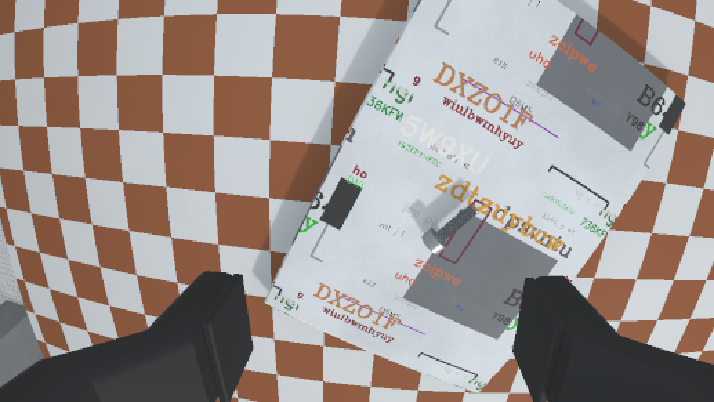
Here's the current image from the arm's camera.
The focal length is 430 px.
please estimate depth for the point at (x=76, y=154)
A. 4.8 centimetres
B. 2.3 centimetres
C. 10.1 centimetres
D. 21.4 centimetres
D
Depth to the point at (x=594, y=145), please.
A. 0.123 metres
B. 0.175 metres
B
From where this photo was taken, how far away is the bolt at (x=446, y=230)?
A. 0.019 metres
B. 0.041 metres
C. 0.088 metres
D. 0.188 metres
D
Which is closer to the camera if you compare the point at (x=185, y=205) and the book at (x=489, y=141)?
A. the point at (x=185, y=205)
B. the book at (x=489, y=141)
B
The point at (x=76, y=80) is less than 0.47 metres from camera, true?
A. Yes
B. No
A
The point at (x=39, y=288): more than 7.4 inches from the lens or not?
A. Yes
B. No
A
